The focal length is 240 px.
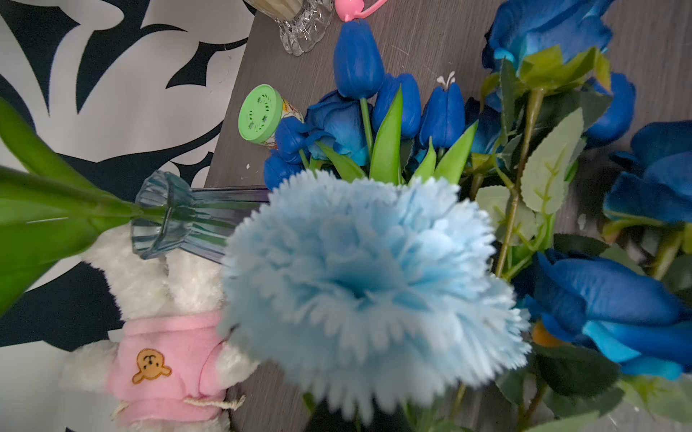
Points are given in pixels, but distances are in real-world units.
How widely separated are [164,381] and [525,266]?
1.139 feet

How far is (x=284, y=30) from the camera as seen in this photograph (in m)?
0.336

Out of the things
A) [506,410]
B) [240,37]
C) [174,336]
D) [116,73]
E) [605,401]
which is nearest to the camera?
[605,401]

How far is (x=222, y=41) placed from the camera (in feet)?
1.410

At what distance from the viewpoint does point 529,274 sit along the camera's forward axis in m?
0.144

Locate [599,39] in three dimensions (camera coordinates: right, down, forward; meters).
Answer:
(0.123, -0.078, 0.120)

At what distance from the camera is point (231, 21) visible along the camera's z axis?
43.6 centimetres

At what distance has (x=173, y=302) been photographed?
0.901 ft

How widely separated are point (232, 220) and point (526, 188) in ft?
0.678

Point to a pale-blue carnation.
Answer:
(367, 291)

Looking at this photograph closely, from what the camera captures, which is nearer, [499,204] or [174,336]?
[499,204]

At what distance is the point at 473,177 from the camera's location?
162mm

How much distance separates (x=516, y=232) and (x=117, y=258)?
39.1 cm

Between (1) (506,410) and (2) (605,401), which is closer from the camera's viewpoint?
(2) (605,401)

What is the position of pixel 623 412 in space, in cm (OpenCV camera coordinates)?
(16.1, 11.4, 14.3)

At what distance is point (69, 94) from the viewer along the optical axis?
0.999 feet

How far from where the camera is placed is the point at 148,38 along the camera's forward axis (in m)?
0.353

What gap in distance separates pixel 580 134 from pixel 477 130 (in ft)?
0.170
